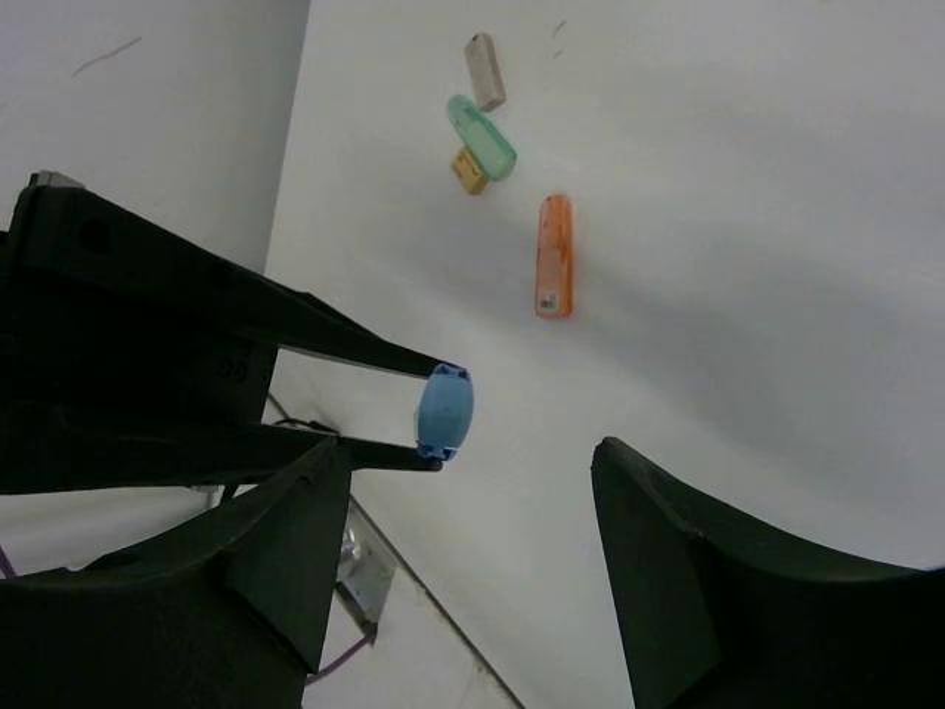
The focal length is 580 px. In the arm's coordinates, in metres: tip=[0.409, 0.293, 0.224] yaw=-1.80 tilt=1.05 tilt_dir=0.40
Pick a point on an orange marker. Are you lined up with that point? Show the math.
Orange marker: pixel (555, 250)
Where the gripper would land if lowered vertically: (783, 376)
Gap right in the image ≈ -0.144 m
Gap up in the image ≈ 0.078 m
Image right, in the arm's axes = (cos(yaw), sin(yaw)) = (cos(-1.80), sin(-1.80)) = (-0.227, -0.974)
Image up, in the arm's axes = (-sin(yaw), cos(yaw)) = (0.974, -0.227)
Move = gap right × image right + gap up × image up = -0.144 × (-0.227, -0.974) + 0.078 × (0.974, -0.227) = (0.109, 0.123) m
Target = tip + move = (0.409, 0.293) + (0.109, 0.123) = (0.518, 0.416) m
Distance to move = √(0.109² + 0.123²) = 0.164 m
Lined up (within 0.02 m)? 0.164 ≥ 0.02, so no
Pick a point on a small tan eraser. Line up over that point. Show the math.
Small tan eraser: pixel (480, 50)
Where the gripper would land if lowered vertically: (783, 376)
Gap right in the image ≈ -0.212 m
Gap up in the image ≈ 0.231 m
Image right, in the arm's axes = (cos(yaw), sin(yaw)) = (cos(-1.80), sin(-1.80)) = (-0.227, -0.974)
Image up, in the arm's axes = (-sin(yaw), cos(yaw)) = (0.974, -0.227)
Move = gap right × image right + gap up × image up = -0.212 × (-0.227, -0.974) + 0.231 × (0.974, -0.227) = (0.273, 0.154) m
Target = tip + move = (0.409, 0.293) + (0.273, 0.154) = (0.682, 0.447) m
Distance to move = √(0.273² + 0.154²) = 0.313 m
Lined up to begin with (within 0.02 m)? 0.313 ≥ 0.02, so no
